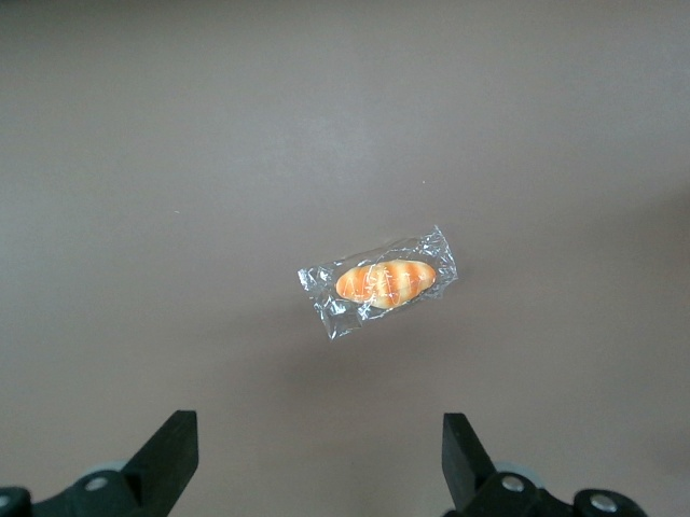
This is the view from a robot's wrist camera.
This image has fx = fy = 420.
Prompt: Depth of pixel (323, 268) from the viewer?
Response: 23 in

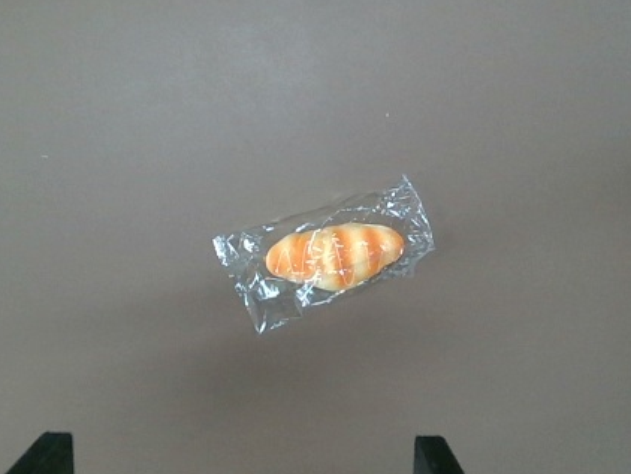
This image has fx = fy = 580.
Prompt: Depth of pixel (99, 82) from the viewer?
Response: 21 in

